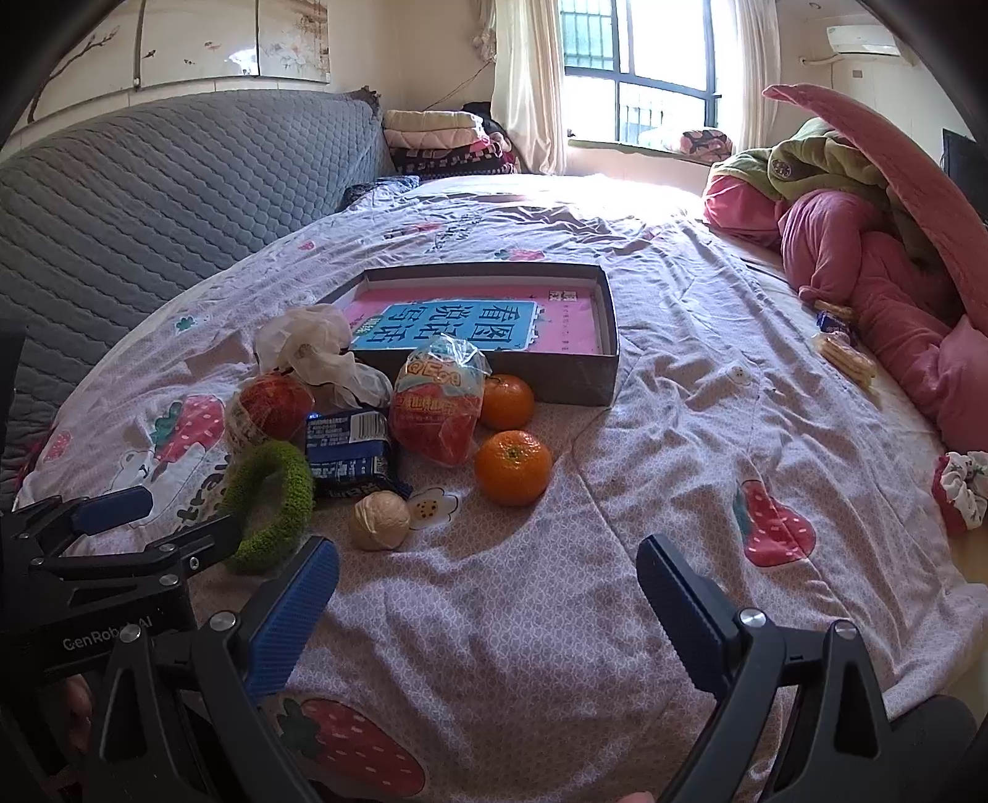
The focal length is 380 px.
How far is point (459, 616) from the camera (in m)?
0.151
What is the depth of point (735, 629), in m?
0.061
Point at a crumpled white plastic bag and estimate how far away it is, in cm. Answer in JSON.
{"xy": [318, 345], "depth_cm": 20.1}
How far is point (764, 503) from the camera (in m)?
0.182
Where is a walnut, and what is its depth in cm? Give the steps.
Pixel: (378, 521)
Endpoints: (380, 491), (380, 551)
Span in pixels = 551 - 491 = 60 px
Physical span ≈ 2.9 cm
Depth = focal length · physical span / span in pixels = 380 · 2.9 / 60 = 18.4 cm
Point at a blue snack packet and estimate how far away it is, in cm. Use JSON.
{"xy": [346, 447], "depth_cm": 20.9}
